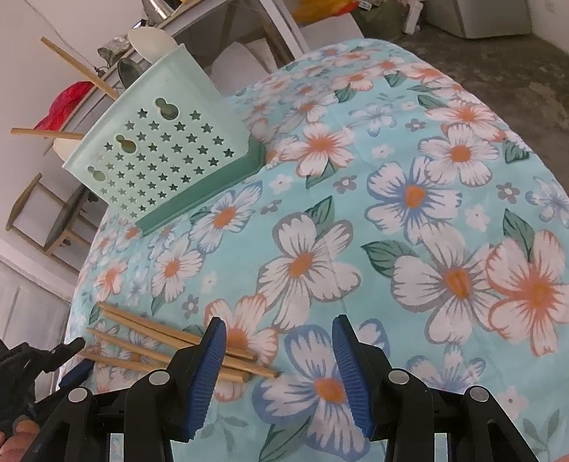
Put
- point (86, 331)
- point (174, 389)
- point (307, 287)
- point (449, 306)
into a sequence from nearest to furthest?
point (174, 389) → point (449, 306) → point (307, 287) → point (86, 331)

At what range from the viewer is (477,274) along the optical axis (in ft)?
0.405

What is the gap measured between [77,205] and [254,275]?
1.424 metres

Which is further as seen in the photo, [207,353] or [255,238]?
[255,238]

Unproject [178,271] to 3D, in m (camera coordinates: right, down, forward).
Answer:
(-0.090, 0.034, 0.224)

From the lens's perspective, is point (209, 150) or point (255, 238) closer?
point (255, 238)

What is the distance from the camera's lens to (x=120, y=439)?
147 mm

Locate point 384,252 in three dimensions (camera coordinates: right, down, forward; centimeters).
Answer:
(5.7, 1.1, 15.2)

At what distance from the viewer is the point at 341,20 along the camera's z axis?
4.105 feet

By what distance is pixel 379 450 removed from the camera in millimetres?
90

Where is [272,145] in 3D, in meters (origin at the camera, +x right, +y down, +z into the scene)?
(-0.011, -0.084, 0.269)

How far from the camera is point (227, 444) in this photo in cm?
12.1

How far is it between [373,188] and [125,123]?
21.9cm

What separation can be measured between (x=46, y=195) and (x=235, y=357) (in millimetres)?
1854

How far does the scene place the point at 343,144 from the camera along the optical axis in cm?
22.4

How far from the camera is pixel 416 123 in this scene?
210 millimetres

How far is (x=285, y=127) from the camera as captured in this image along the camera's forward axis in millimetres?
278

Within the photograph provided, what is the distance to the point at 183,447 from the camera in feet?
0.419

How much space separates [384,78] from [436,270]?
0.770ft

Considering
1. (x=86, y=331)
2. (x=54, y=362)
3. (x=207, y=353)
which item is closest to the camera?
(x=207, y=353)

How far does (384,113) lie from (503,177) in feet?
0.409

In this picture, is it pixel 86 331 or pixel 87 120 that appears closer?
pixel 86 331

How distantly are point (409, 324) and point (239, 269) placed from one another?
4.63 inches
